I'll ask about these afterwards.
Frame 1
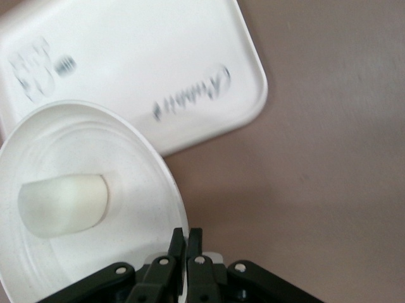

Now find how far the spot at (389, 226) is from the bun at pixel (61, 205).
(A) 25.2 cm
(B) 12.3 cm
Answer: A
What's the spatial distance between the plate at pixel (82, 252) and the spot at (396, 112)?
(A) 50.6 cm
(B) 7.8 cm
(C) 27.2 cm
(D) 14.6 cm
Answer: C
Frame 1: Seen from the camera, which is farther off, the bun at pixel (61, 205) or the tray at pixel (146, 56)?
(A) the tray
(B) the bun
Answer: A
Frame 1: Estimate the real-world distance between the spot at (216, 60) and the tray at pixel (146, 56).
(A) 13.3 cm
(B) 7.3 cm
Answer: B
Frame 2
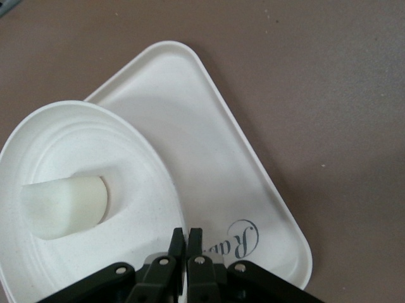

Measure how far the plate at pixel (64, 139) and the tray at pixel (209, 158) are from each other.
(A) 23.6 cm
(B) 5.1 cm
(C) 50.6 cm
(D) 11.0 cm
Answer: D
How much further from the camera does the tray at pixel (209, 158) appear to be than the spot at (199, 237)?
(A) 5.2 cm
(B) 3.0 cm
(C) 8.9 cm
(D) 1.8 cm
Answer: A
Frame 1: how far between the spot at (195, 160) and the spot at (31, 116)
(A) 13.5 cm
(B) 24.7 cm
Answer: A
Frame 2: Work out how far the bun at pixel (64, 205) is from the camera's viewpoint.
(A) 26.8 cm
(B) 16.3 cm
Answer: B
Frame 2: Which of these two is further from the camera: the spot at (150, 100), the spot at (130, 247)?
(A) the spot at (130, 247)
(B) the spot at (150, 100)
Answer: B
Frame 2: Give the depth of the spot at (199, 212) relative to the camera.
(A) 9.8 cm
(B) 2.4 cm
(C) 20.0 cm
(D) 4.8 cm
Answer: C
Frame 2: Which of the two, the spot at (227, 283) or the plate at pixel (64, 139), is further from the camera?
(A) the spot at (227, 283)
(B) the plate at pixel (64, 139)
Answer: B
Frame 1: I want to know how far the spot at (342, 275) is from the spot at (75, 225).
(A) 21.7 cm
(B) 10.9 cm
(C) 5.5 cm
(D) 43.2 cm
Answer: A
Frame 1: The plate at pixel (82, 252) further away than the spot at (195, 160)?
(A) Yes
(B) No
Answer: B
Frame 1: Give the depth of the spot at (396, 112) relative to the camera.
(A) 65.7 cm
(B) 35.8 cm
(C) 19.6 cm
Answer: C
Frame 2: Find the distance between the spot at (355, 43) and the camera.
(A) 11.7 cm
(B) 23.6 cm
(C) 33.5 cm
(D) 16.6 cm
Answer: D
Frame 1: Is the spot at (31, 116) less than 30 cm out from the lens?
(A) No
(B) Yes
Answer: B
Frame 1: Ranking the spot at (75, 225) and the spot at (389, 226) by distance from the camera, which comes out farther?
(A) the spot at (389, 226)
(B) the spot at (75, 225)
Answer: A
